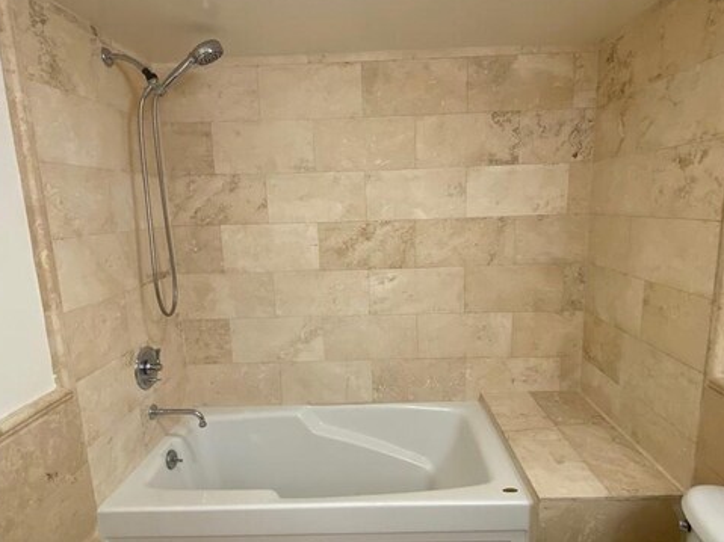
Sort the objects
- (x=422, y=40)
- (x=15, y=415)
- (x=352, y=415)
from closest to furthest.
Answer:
(x=15, y=415) → (x=422, y=40) → (x=352, y=415)

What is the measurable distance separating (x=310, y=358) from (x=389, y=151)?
1059 mm

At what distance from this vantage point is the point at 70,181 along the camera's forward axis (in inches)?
58.6

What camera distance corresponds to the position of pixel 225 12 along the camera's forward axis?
1.59 m

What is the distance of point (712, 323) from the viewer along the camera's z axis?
128 centimetres

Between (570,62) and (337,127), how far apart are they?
1.06 m

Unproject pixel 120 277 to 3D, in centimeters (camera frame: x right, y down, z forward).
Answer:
(-91, 3, 174)

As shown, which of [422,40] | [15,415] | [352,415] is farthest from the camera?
[352,415]

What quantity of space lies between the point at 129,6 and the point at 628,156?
1.84 meters

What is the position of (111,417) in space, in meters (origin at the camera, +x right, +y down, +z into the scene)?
(-0.91, 0.53, 1.64)

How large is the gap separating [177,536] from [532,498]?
4.02 ft

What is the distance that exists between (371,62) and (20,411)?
181cm

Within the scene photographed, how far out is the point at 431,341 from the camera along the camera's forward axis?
2.23 m

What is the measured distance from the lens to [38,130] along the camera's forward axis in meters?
1.37

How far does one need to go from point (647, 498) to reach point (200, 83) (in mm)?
2335

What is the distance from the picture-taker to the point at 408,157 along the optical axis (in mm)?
2100

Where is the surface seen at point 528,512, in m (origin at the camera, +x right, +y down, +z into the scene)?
(0.56, 0.81, 1.49)

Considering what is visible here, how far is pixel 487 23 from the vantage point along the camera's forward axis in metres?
1.75

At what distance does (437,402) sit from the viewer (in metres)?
2.27

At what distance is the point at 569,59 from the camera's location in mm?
2033

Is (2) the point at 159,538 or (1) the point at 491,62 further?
(1) the point at 491,62

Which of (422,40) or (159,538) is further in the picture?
(422,40)
